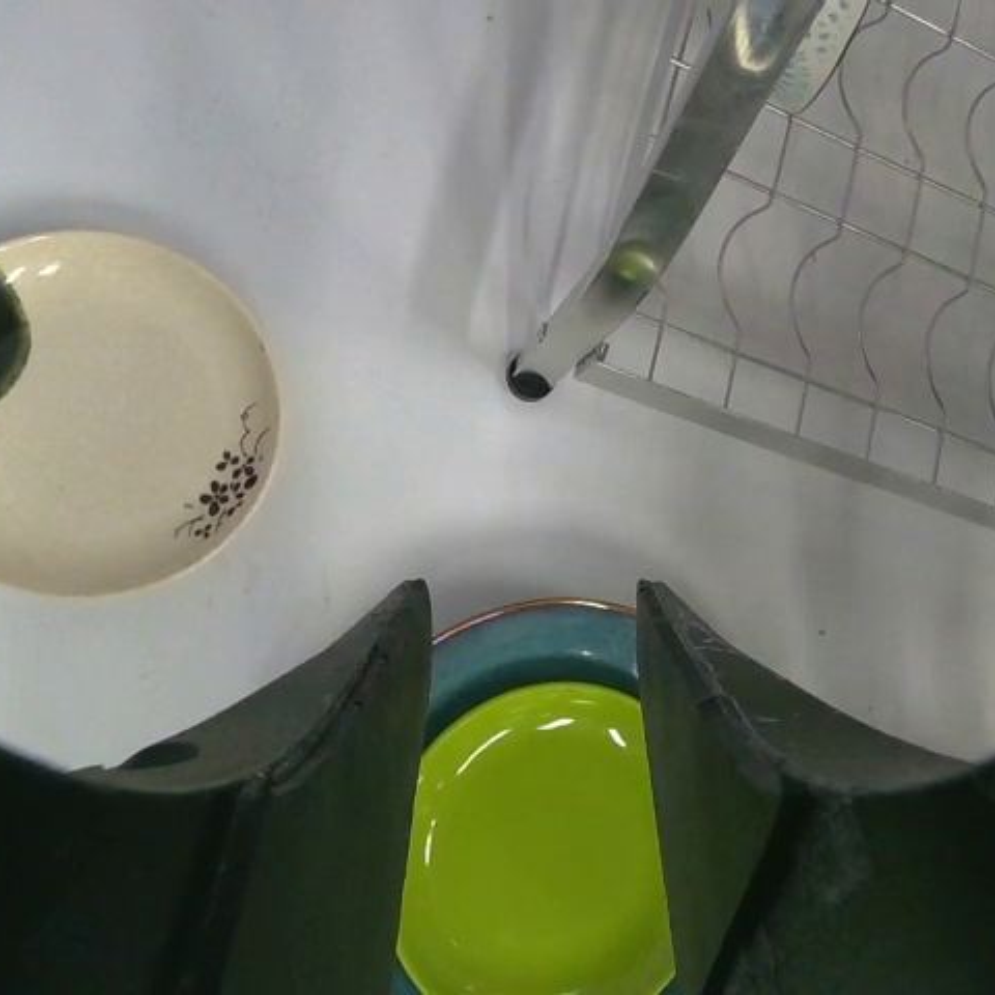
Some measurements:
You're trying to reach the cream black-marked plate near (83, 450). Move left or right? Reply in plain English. It's left for the cream black-marked plate near (83, 450).
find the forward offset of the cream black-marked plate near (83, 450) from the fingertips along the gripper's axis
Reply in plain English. It's 15.1 centimeters.
